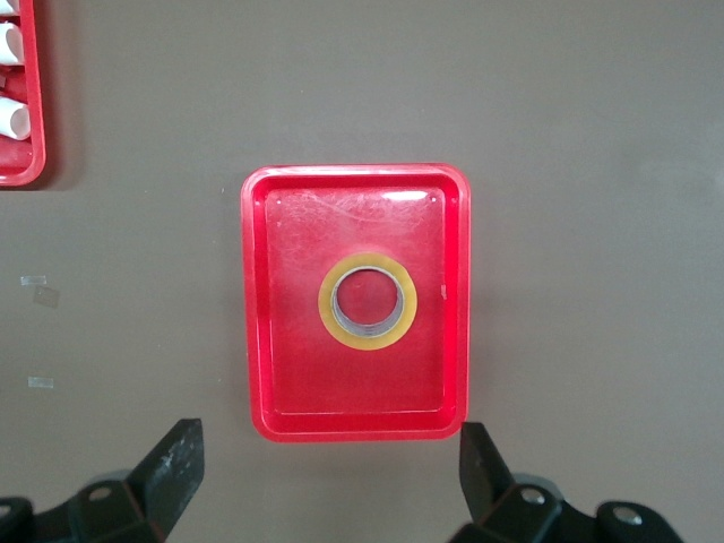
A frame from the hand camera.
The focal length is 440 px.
breadth of the tape located at (360, 336) (millimetres): 113
